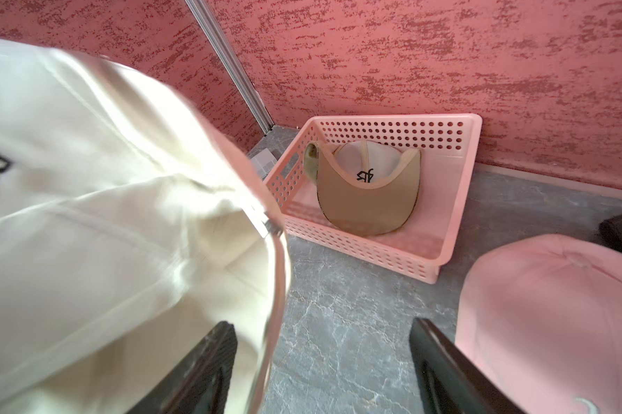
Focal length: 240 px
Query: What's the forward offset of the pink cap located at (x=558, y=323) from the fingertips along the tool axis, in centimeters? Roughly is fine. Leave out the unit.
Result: 6
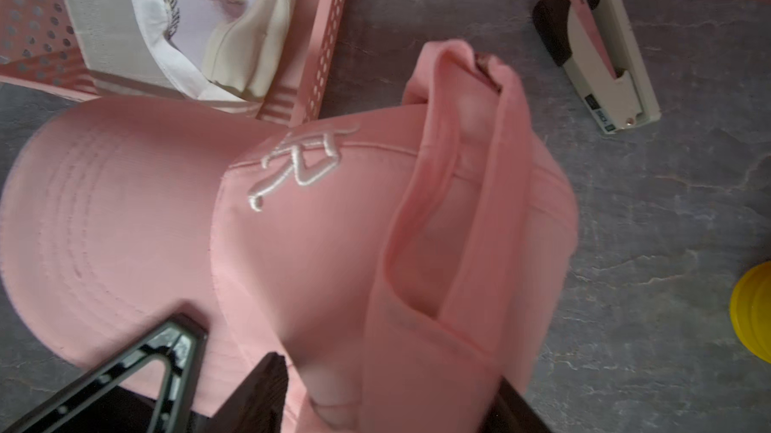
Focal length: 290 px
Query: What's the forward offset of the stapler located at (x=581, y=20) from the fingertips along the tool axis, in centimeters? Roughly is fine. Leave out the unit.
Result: 27
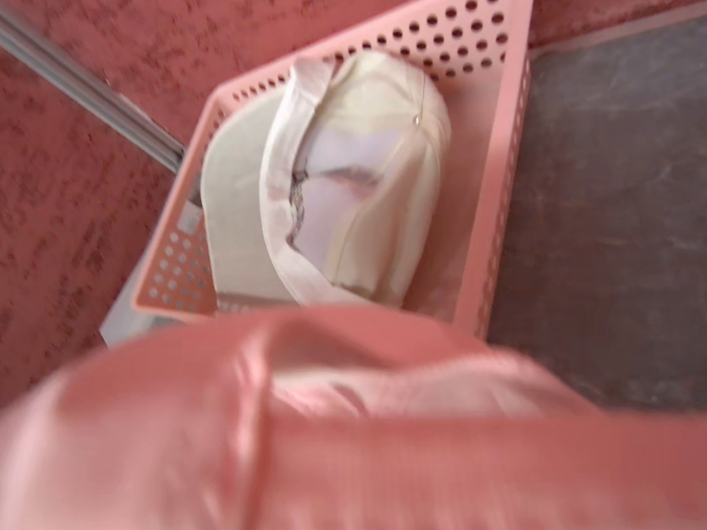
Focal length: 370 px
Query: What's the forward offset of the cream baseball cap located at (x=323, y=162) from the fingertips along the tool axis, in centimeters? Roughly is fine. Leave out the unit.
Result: 29
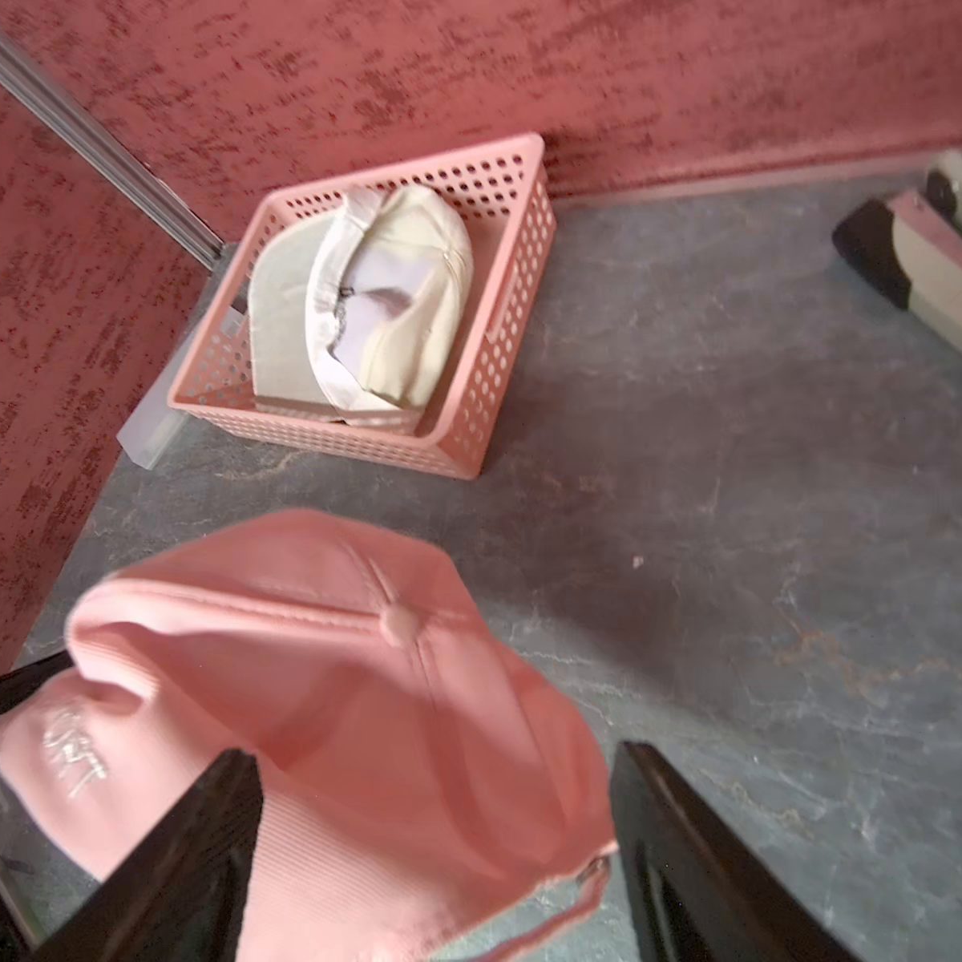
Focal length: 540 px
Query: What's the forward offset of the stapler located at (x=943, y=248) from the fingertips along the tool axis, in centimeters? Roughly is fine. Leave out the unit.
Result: 26
